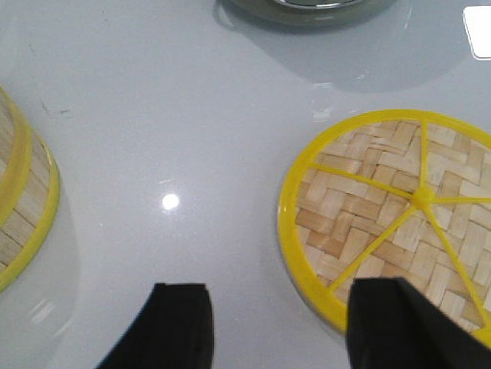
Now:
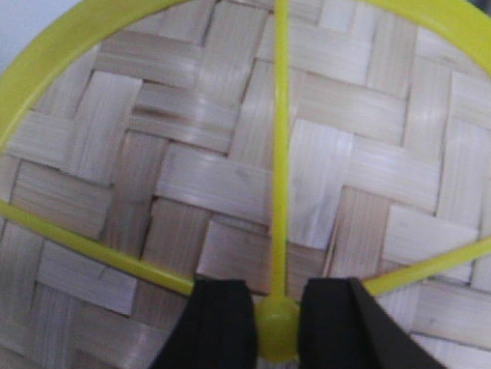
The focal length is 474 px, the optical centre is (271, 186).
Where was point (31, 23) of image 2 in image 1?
[21, 65]
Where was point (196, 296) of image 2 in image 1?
on the gripper
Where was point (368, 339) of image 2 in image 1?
on the gripper
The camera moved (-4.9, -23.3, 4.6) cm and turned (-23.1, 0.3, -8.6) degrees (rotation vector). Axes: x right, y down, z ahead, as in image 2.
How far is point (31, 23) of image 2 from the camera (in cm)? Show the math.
Same point in image 1: (21, 65)
Lens distortion: small
With the camera's turn undone = (21, 65) rotated by (23.1, -0.3, 8.6) degrees = (-1, -227)
Parallax in y = -227 - 23 = -250 px
Pixels from centre = -227 - 186 = -413 px
Depth = (focal length × move down - pixels from centre × move ahead) / parallax = (474 × (-23.3) - (-413) × 4.6) / (-250) = (-11044.2 - (-1899.8)) / (-250) = -9144.4 / (-250) = 36.6 cm
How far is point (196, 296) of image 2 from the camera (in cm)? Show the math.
Same point in image 1: it moves with the camera, so can't triangulate
Estimated depth ≈ 10.2 cm
